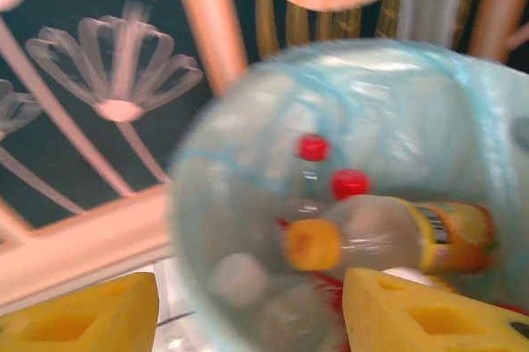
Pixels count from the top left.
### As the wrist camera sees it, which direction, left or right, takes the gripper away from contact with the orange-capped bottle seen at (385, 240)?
left

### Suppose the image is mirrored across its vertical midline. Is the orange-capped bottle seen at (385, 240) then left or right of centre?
left

